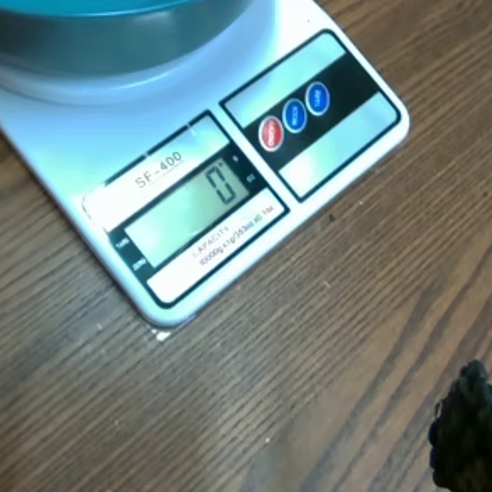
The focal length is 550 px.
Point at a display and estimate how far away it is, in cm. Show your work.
Pixel: (212, 191)
Edge pixels: (139, 250), (234, 174)
Size in the image = √((234 - 139)² + (250 - 174)²) = 122 px
Physical size ≈ 5.1 cm
Depth = focal length × physical size / size in the image = 550 × 5.1 / 122 = 23.0 cm
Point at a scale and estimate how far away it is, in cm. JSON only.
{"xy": [190, 154], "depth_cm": 23.0}
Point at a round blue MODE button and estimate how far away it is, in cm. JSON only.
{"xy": [317, 97], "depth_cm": 24.5}
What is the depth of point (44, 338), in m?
0.219
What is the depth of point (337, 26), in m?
0.257
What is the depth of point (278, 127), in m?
0.239
